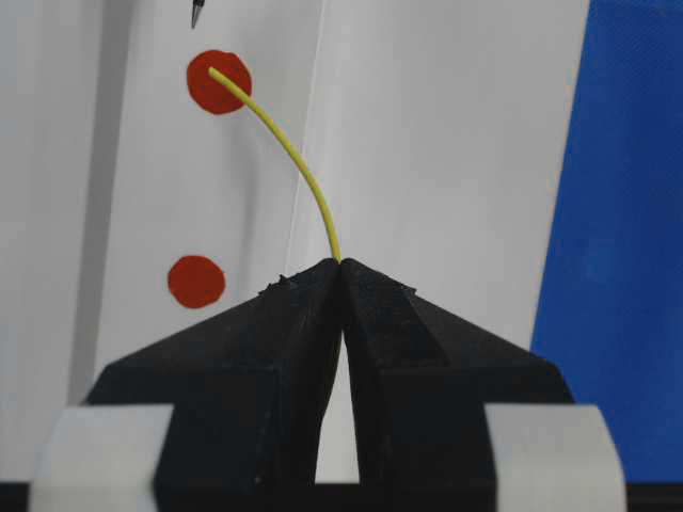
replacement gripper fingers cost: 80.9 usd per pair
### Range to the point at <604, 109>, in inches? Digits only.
8.9

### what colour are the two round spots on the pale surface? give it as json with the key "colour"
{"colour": "red"}

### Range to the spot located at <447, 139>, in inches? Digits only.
8.7

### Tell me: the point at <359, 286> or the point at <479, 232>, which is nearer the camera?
point at <359, 286>

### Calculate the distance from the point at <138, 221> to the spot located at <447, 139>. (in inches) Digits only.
4.0

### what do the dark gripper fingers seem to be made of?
black plastic or rubber

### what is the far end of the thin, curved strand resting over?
the far end of the strand is over the upper of the two round spots.

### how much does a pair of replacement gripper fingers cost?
a pair of replacement gripper fingers costs 80.9 usd.

